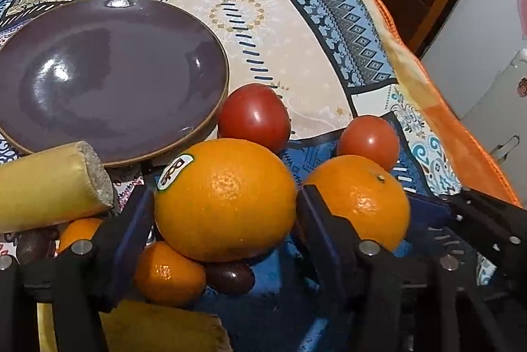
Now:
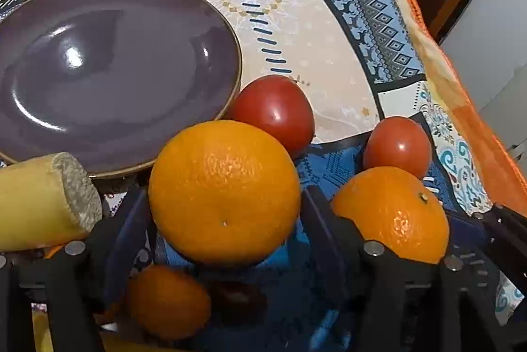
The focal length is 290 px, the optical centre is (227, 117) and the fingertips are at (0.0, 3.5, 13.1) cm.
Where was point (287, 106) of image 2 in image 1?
[267, 111]
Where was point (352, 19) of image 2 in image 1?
[327, 31]
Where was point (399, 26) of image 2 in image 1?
[371, 36]
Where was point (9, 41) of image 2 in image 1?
[22, 53]
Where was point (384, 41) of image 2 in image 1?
[358, 49]
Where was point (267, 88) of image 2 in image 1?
[250, 96]
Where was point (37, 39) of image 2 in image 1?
[48, 51]
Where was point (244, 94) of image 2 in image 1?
[230, 100]
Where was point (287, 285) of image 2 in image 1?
[272, 260]
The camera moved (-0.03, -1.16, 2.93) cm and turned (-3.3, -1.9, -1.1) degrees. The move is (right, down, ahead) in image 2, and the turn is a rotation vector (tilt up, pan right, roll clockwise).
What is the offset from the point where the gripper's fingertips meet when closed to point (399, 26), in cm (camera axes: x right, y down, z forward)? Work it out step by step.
Same point in image 1: (371, 36)
Lens distortion: too large to triangulate
Depth ≈ 23.5 cm
Right of the camera ≈ 16.6 cm
Down from the camera ≈ -8.8 cm
From the fingertips = (right, down, depth) - fingertips = (16.6, -8.8, 23.5) - (0.0, 3.5, 13.1) = (16.6, -12.3, 10.4) cm
If I closed now, would that point be between the fingertips? no
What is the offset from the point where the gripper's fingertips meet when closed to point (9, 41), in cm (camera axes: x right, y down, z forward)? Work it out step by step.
Same point in image 1: (22, 53)
Lens distortion: too large to triangulate
Depth ≈ 17.0 cm
Right of the camera ≈ -16.8 cm
Down from the camera ≈ -5.8 cm
From the fingertips = (right, down, depth) - fingertips = (-16.8, -5.8, 17.0) - (0.0, 3.5, 13.1) = (-16.8, -9.3, 3.9) cm
If I closed now, would that point be between the fingertips? no
